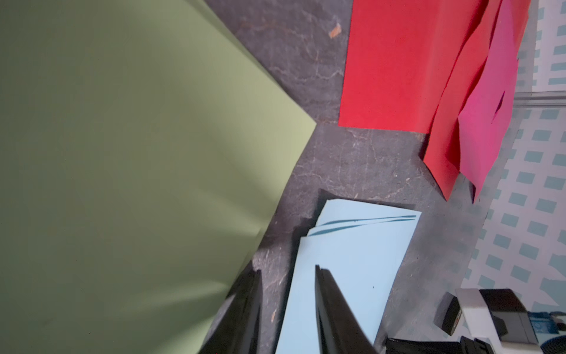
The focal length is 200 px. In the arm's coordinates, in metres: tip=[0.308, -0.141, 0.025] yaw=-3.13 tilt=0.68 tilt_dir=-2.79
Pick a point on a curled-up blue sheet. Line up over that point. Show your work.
Curled-up blue sheet: pixel (360, 251)
Spot straight below the gripper: (272, 269)
Offset right in the image: about 0.078 m
Offset up in the image: about -0.021 m (measured in the arm's xy plane; from this camera angle, the point appears above the landing spot)
Image right, in the arm's axes = (cos(yaw), sin(yaw)) = (cos(-3.13), sin(-3.13)) = (-1.000, -0.012)
Image up, in the arm's axes = (-sin(yaw), cos(yaw)) = (0.012, -1.000)
Move = offset right * image right + offset up * image up = 0.078 * (-1.000, -0.012) + (-0.021) * (0.012, -1.000) = (-0.078, 0.020) m
New position = tip + move = (0.308, -0.141) + (-0.078, 0.020) = (0.230, -0.121) m
Distance to move = sqrt((-0.078)^2 + 0.020^2) = 0.081 m
Already lined up (within 0.02 m)? 0.081 >= 0.02, so no
